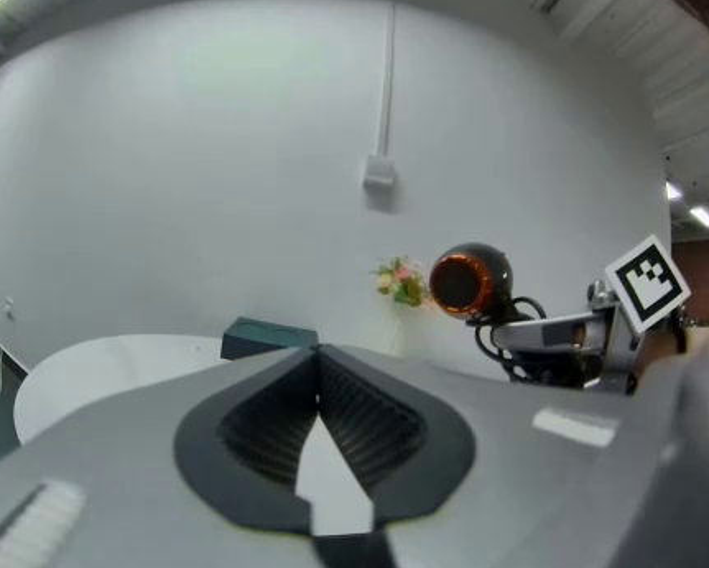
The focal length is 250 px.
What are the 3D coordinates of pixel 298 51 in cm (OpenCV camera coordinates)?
(-16.8, -82.6, 63.0)

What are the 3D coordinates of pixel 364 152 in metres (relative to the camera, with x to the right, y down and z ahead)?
(0.042, -0.403, 0.702)

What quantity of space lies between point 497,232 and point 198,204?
98.6 centimetres

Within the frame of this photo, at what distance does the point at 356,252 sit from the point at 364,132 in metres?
0.386

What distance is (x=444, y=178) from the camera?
0.741 meters

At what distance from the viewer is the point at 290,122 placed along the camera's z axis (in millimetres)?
664

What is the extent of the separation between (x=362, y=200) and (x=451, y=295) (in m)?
0.537

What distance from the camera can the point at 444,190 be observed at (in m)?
0.745

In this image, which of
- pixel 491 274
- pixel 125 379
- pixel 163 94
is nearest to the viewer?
pixel 491 274

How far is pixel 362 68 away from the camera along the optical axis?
66.5 centimetres

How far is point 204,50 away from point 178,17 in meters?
0.350

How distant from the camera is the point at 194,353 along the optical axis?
54.4cm

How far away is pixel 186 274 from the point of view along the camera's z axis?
2.250 ft

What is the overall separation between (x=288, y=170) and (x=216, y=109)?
1.212 ft

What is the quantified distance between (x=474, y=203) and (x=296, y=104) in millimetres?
670

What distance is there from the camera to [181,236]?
66.8 cm

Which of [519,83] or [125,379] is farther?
[519,83]

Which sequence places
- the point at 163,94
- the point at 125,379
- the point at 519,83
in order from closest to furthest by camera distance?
1. the point at 125,379
2. the point at 163,94
3. the point at 519,83

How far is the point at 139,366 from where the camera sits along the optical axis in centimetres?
41.0

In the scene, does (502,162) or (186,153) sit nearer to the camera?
(186,153)

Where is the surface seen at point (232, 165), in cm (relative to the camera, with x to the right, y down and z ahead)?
(-38.2, -37.0, 66.0)

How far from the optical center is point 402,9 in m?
0.645
